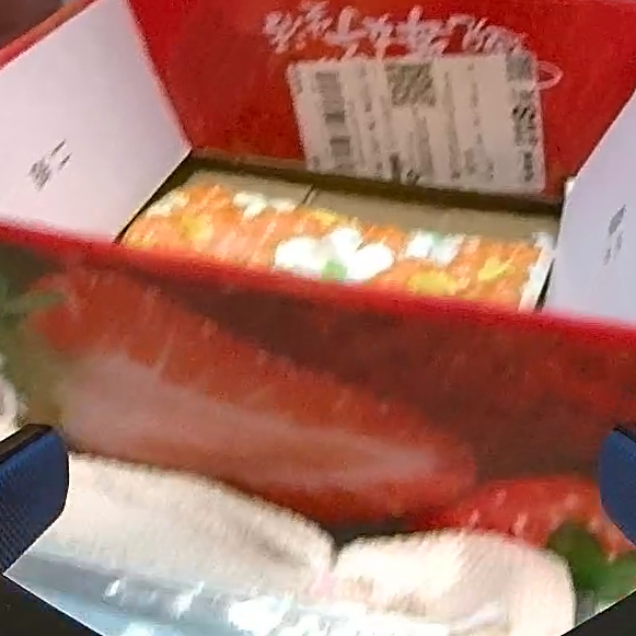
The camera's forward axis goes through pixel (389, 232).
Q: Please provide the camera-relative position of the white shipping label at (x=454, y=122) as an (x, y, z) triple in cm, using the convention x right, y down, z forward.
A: (6.1, -6.0, 41.5)
